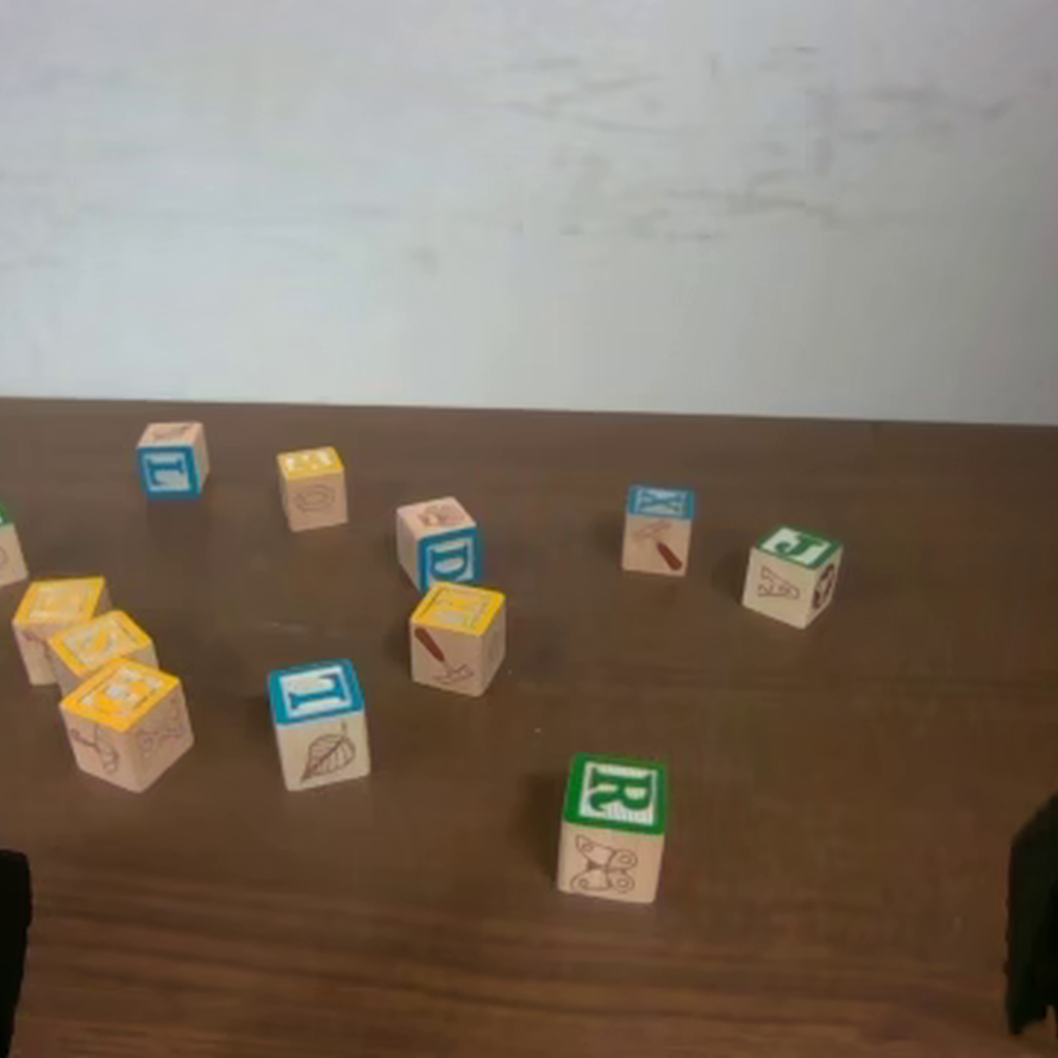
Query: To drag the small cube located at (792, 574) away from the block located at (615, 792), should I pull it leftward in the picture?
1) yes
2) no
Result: 2
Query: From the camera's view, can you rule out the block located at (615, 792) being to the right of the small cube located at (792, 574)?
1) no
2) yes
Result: 2
